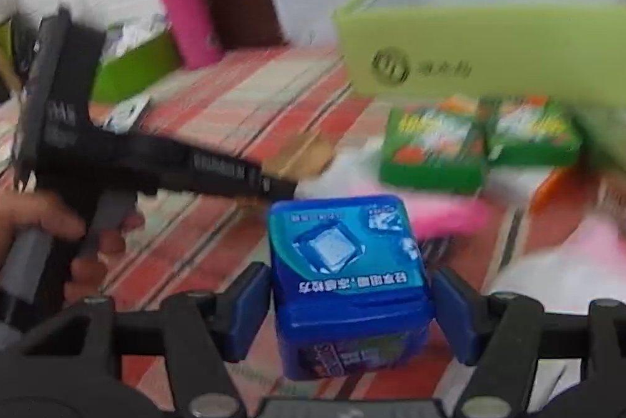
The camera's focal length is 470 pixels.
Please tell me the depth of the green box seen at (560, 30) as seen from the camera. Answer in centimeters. Roughly 32 cm
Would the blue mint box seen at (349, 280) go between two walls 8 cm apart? Yes
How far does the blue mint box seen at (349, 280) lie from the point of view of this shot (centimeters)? Roughly 12 cm
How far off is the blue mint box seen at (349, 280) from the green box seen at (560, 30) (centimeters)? Roughly 29 cm
